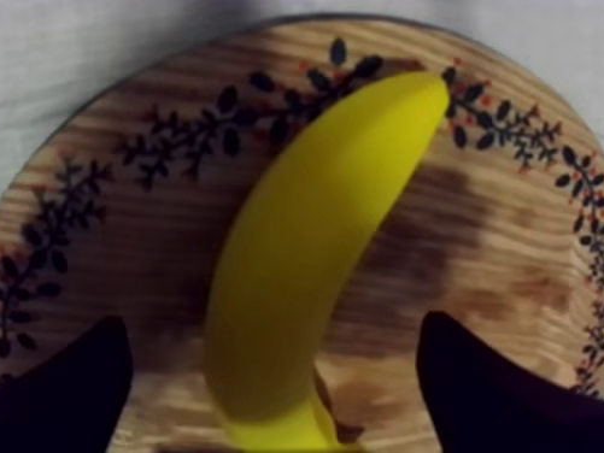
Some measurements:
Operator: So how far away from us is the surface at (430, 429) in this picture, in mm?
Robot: ~190 mm
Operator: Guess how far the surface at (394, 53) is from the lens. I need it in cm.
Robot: ~12.6 cm
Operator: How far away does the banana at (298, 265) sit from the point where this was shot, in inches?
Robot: ~4.4 in
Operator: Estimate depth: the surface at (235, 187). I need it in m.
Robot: ~0.132 m
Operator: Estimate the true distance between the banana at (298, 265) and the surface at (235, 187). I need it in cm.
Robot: ~3.4 cm
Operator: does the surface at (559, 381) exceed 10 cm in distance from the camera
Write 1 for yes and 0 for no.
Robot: 1
